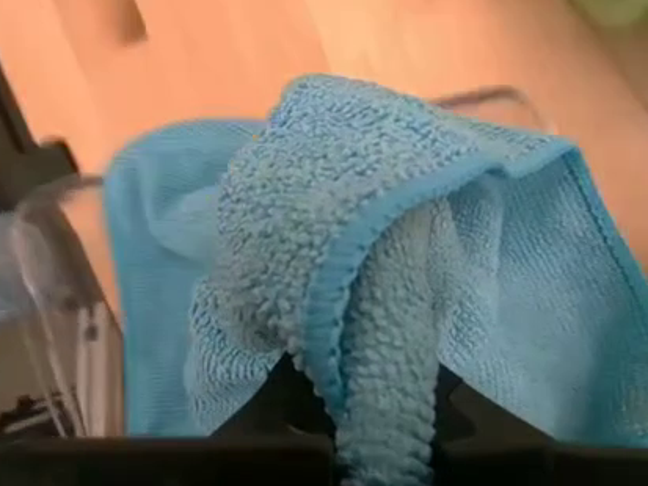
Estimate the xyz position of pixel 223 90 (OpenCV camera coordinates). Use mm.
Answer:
(-61, -92, 304)

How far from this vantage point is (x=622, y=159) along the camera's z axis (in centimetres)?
30.8

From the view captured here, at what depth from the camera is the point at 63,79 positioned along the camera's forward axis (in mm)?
304

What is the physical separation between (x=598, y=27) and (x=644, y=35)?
0.080 feet

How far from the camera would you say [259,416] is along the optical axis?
0.062 m

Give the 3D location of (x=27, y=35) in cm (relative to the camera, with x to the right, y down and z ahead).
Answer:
(-18.0, -12.6, 30.0)

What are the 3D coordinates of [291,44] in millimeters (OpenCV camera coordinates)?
(-20, -117, 299)

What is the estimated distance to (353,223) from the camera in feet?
0.243

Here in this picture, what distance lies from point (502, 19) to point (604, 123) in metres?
0.086

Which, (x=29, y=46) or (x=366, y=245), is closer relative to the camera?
(x=366, y=245)

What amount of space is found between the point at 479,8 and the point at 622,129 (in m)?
0.110

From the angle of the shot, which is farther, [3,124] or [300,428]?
[3,124]

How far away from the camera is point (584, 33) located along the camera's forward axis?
297 mm

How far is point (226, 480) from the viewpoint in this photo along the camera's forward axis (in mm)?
35

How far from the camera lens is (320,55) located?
0.300 metres

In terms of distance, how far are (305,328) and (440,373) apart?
0.022m

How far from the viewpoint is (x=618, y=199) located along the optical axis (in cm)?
31.1

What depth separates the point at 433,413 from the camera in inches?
2.59

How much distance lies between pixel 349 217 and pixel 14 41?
319mm

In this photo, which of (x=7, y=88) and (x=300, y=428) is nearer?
(x=300, y=428)

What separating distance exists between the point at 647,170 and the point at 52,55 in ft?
1.194
